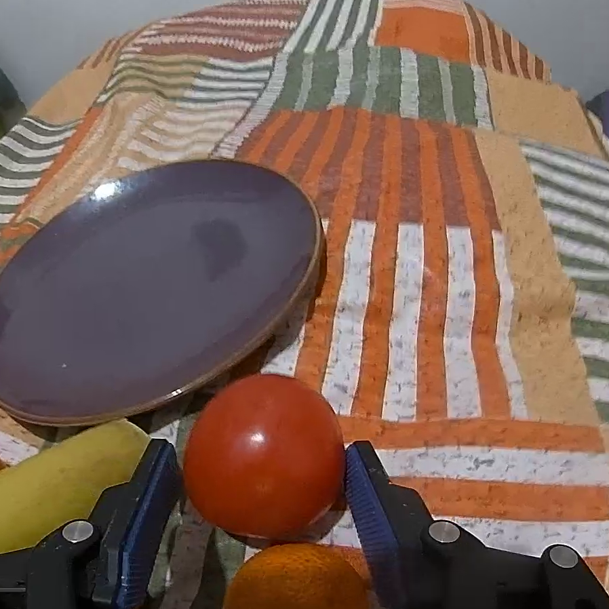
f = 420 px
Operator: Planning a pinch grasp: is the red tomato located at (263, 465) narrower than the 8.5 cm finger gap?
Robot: Yes.
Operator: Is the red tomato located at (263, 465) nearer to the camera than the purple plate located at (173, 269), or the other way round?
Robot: red tomato
